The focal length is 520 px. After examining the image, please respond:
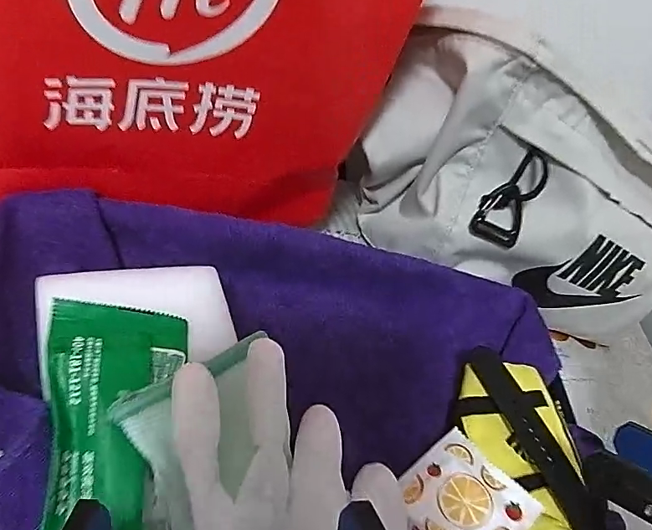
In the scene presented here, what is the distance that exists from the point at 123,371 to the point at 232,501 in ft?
0.203

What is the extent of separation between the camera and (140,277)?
203 mm

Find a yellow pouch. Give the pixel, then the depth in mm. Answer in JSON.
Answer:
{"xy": [500, 409], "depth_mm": 265}

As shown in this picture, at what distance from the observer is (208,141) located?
24.2cm

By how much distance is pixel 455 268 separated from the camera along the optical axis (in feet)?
1.073

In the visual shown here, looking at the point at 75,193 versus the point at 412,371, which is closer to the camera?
the point at 75,193

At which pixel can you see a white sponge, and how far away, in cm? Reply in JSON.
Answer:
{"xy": [132, 294], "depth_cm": 19.5}

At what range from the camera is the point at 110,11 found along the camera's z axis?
176 mm

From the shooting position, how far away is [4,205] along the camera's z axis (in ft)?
0.689

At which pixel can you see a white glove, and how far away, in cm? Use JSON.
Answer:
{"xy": [257, 502], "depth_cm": 15.4}

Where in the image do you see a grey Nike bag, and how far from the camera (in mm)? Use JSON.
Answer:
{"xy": [525, 201], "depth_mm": 300}

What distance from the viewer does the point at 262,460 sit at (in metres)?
0.161

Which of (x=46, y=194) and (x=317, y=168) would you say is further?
(x=317, y=168)

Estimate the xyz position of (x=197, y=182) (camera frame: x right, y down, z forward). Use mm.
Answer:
(-64, -44, 257)

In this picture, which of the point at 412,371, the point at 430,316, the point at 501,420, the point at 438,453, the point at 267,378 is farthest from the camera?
the point at 430,316

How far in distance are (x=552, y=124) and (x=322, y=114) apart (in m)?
0.138

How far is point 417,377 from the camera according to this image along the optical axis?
0.286 metres

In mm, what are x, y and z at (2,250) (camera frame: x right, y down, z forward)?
(-143, -13, 200)

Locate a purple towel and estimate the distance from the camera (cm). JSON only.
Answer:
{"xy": [316, 301], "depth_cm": 28.9}

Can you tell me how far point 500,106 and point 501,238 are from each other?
0.259ft

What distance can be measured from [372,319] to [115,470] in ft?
0.595

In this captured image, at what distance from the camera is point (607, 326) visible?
391mm

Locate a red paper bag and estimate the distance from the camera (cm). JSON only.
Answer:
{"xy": [166, 8], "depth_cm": 18.3}
